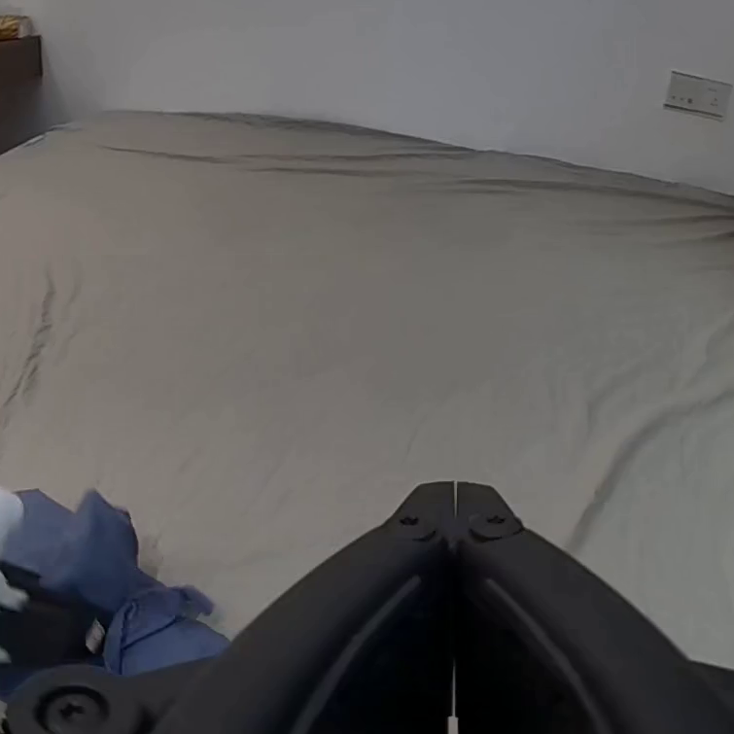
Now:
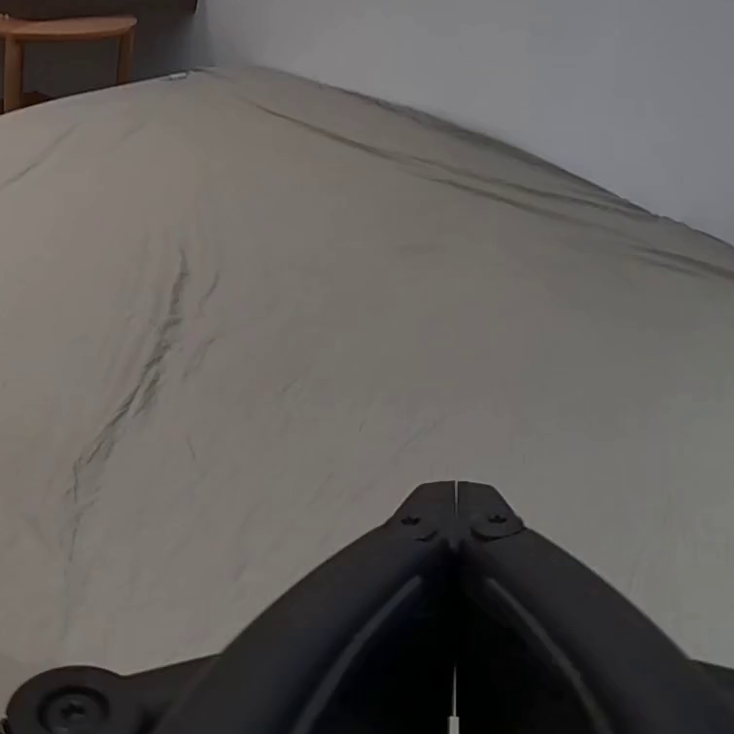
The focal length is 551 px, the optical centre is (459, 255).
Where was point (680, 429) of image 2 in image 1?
[474, 318]
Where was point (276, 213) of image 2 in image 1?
[122, 230]
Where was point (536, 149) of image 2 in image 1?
[359, 120]
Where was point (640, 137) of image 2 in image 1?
[447, 85]
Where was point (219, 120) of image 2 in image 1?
[73, 167]
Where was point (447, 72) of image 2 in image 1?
[266, 73]
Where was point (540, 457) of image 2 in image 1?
[336, 360]
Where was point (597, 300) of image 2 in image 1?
[405, 233]
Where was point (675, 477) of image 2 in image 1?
[465, 356]
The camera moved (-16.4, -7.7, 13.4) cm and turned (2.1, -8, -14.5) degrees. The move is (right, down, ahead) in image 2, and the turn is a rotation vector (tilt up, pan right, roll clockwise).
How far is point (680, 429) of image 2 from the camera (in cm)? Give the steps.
Same point in image 1: (474, 318)
Lens distortion: too large to triangulate
Depth by eye ≈ 60.0 cm
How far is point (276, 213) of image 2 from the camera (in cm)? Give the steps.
Same point in image 1: (122, 230)
Lens distortion: too large to triangulate
Depth by eye ≈ 76.6 cm
